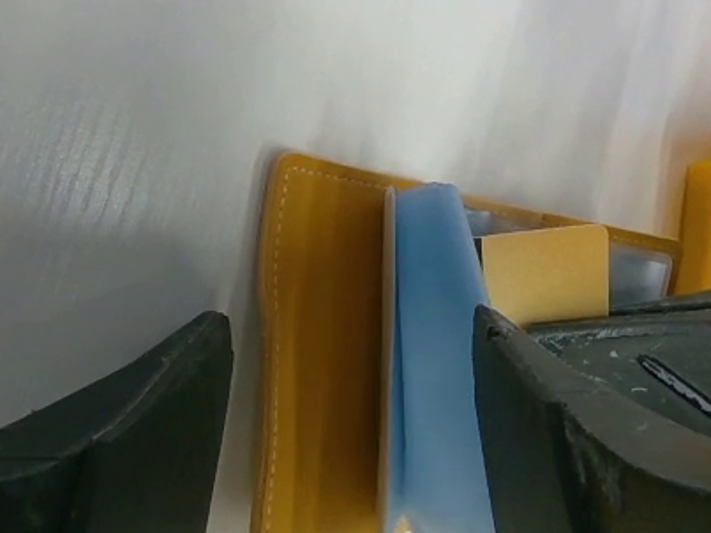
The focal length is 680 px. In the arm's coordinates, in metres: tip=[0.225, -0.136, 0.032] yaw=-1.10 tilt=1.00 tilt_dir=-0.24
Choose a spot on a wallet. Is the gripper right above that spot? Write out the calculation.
Wallet: pixel (327, 507)
Where the gripper would land: (286, 305)
Error right in the picture ≈ 0.012 m
Error up in the picture ≈ -0.058 m
Picture right, in the arm's axes = (cos(yaw), sin(yaw)) = (cos(-1.10), sin(-1.10)) = (0.454, -0.891)
Picture up, in the arm's axes = (-sin(yaw), cos(yaw)) = (0.891, 0.454)
Move = error right · picture right + error up · picture up = 0.012 · (0.454, -0.891) + (-0.058) · (0.891, 0.454) = (-0.046, -0.037) m
New position = tip + move = (0.225, -0.136) + (-0.046, -0.037) = (0.179, -0.173) m
Length of the move = √((-0.046)² + (-0.037)²) = 0.059 m
Lined up (within 0.02 m)? 0.059 ≥ 0.02, so no
